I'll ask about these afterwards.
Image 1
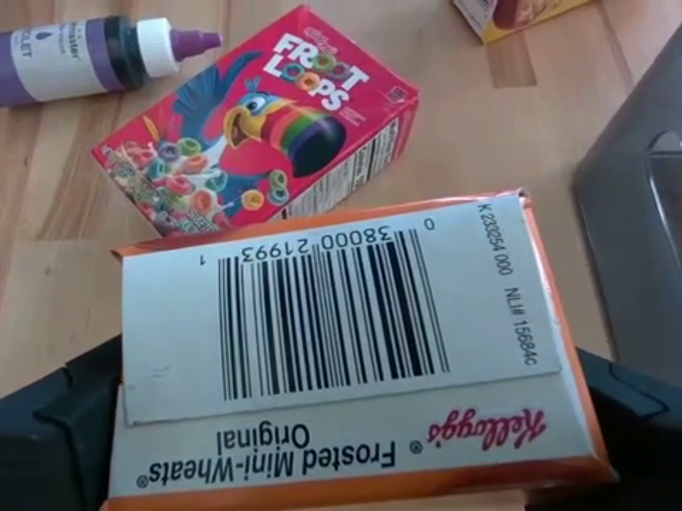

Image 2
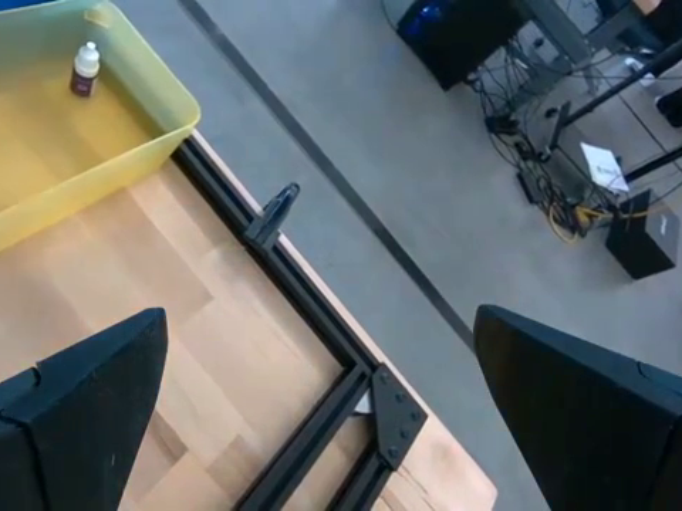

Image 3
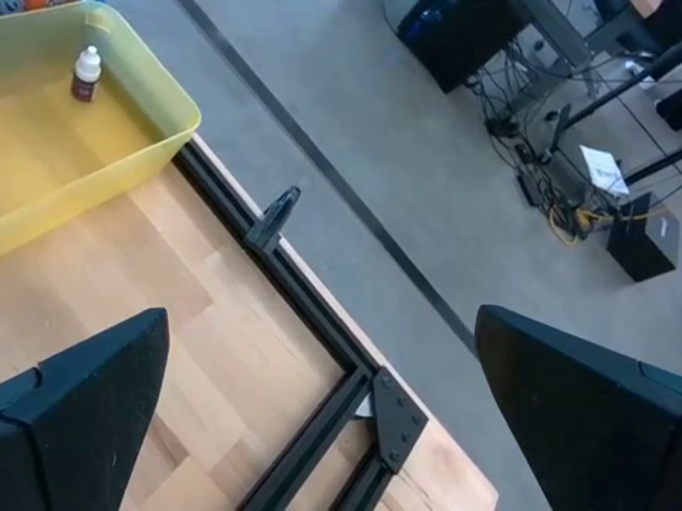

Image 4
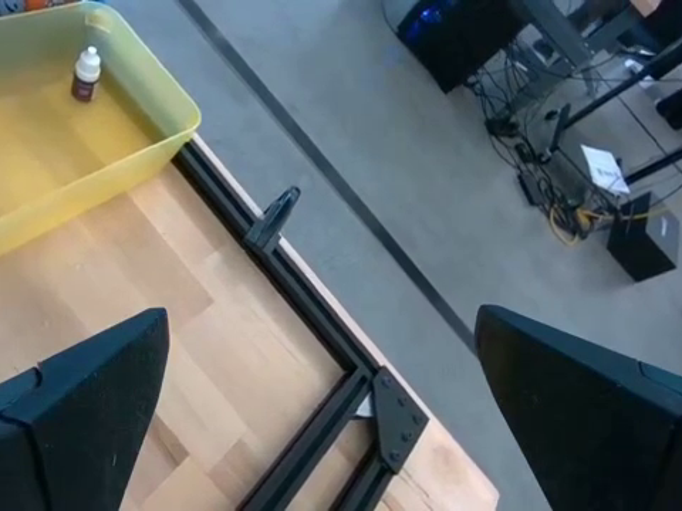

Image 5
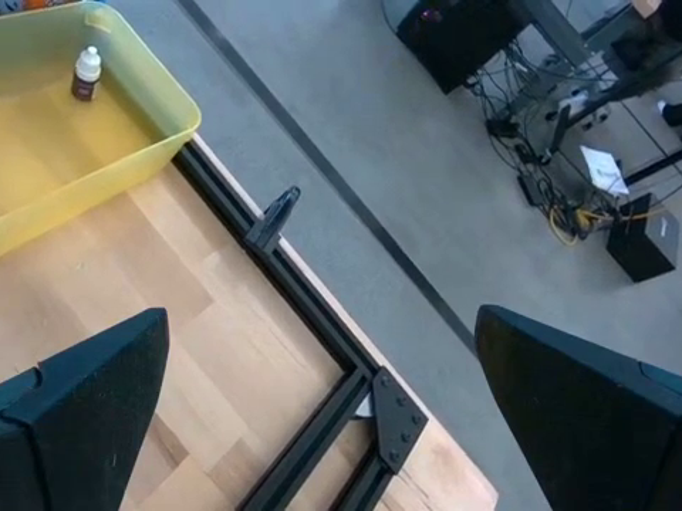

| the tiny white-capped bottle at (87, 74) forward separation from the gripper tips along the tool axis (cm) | 28 |
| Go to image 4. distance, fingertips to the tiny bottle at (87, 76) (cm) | 33 |
